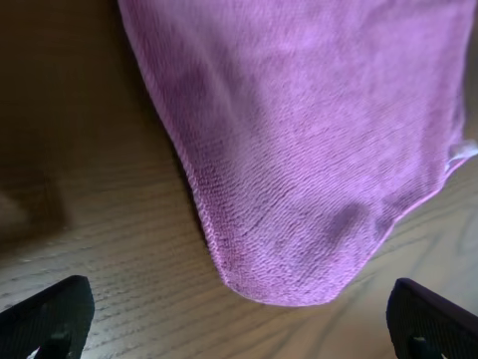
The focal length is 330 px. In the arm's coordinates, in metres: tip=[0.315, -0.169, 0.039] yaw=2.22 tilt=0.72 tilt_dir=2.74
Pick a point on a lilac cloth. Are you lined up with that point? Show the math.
Lilac cloth: at (305, 88)
Going straight down, the gripper lands at: (163, 249)
Offset right in the image ≈ 0.077 m
Offset up in the image ≈ 0.072 m
Image right, in the arm's axes = (cos(yaw), sin(yaw)) = (cos(2.22), sin(2.22)) = (-0.605, 0.797)
Image up, in the arm's axes = (-sin(yaw), cos(yaw)) = (-0.797, -0.605)
Move = offset right × image right + offset up × image up = 0.077 × (-0.605, 0.797) + 0.072 × (-0.797, -0.605) = (-0.104, 0.018) m
Goal = tip + move = (0.315, -0.169) + (-0.104, 0.018) = (0.211, -0.151) m
Distance to move = √((-0.104)² + 0.018²) = 0.106 m
Lined up (within 0.02 m)? 0.106 ≥ 0.02, so no
